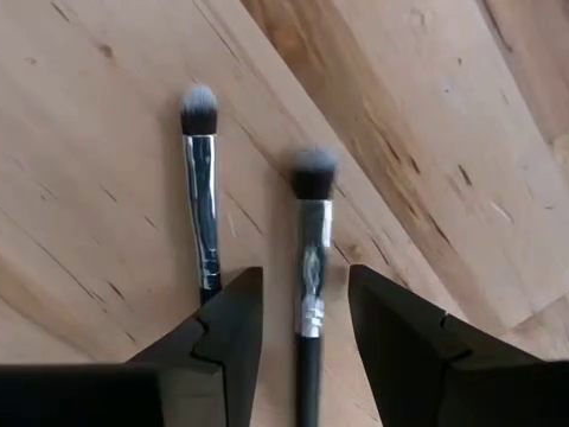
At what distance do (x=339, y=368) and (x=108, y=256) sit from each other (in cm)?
7.6

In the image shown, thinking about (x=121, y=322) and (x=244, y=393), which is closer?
(x=244, y=393)

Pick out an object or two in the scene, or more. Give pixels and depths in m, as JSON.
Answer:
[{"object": "paintbrush", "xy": [309, 254], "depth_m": 0.102}]

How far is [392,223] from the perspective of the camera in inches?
4.15

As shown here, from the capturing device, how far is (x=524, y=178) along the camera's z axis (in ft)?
0.350

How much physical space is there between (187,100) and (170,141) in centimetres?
1.1

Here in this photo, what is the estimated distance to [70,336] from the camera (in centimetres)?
10.4

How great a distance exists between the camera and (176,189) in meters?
0.094

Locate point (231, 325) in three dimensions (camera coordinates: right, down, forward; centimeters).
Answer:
(-1.0, 2.0, 6.9)

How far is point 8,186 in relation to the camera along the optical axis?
89mm

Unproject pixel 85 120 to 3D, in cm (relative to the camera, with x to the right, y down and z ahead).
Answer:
(-4.6, -2.1, 8.6)

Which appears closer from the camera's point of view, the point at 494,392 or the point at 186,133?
the point at 494,392

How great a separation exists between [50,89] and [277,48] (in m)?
0.052

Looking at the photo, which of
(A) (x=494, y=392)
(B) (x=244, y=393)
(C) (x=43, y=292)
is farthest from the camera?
(C) (x=43, y=292)

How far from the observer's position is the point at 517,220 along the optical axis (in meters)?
0.111

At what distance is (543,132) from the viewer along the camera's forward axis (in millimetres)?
103

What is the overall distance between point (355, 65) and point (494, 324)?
9.2cm

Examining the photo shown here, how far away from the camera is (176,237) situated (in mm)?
99
